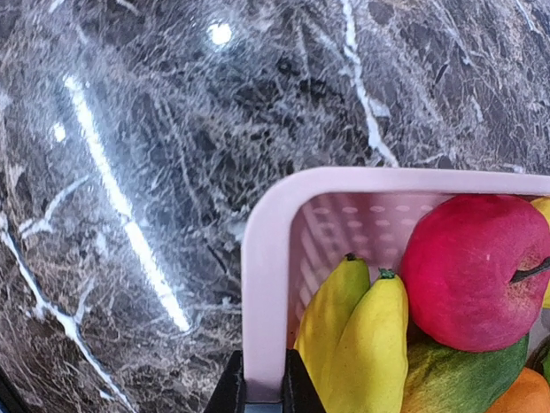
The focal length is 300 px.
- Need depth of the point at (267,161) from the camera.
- 14.9 cm
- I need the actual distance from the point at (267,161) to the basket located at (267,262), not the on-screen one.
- 8.4 cm
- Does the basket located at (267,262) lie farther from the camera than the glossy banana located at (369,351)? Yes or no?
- No
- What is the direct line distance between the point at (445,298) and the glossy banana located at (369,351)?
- 3.7 cm
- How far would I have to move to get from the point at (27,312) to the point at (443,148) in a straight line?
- 28.6 cm
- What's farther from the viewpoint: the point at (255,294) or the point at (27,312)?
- The point at (27,312)
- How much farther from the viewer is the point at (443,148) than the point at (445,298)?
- 4.8 cm
